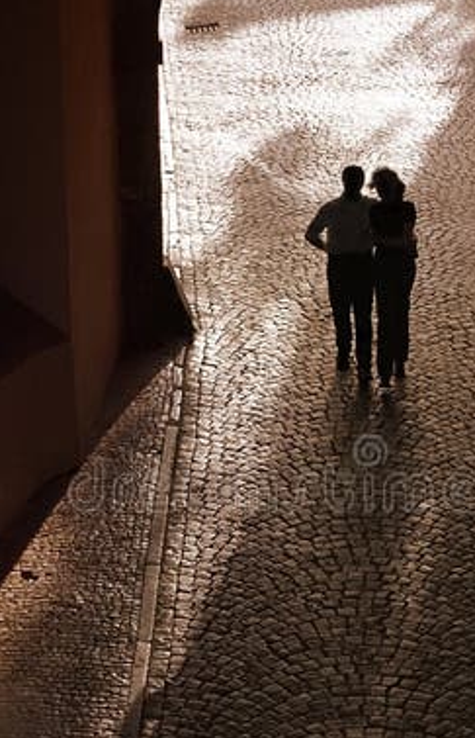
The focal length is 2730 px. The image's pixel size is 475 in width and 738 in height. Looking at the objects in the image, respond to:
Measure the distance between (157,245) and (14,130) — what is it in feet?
6.97

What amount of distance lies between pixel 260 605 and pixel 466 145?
7.44 meters

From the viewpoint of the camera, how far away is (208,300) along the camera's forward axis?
52.4 feet

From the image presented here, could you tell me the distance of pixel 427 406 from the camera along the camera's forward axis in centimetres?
1426

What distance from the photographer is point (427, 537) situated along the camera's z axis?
12.6 metres

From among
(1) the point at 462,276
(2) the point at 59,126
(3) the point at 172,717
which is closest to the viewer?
(3) the point at 172,717

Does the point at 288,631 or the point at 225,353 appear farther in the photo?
the point at 225,353

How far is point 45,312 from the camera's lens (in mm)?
13522

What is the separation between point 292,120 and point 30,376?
6939 mm

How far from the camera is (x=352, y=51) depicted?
21.7 meters

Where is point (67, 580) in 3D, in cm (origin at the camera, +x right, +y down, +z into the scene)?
(-77, 95, 1228)

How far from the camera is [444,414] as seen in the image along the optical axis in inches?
557

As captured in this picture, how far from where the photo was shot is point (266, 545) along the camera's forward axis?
12.6 metres

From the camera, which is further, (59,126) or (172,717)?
(59,126)

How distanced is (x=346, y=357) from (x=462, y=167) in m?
3.84

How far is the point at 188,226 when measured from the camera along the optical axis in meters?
17.3

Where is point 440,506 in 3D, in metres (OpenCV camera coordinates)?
(0.97, 0.65, 12.93)

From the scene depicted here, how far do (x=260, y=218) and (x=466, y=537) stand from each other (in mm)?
5230

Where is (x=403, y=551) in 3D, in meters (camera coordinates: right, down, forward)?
(0.76, 0.83, 12.45)

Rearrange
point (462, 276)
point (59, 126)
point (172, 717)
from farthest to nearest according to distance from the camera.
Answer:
1. point (462, 276)
2. point (59, 126)
3. point (172, 717)

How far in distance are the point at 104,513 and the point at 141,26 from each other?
3.19 meters

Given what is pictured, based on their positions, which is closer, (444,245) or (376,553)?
(376,553)

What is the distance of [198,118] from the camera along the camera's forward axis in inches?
771
